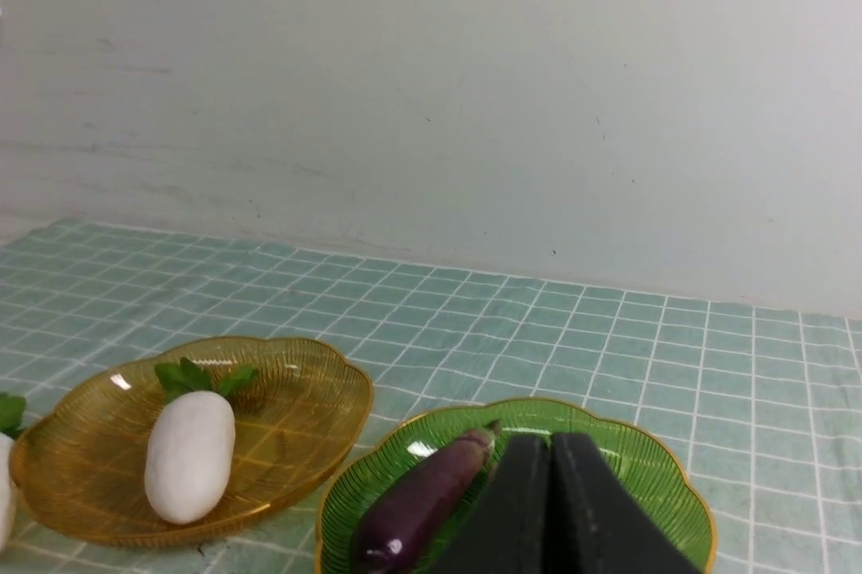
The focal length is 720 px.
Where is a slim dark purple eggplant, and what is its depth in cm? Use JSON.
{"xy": [402, 520], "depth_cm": 44.8}
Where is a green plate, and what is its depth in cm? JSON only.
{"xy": [643, 463], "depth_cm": 51.8}
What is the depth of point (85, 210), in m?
1.026
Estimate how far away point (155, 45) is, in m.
0.872
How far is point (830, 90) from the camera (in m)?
0.688
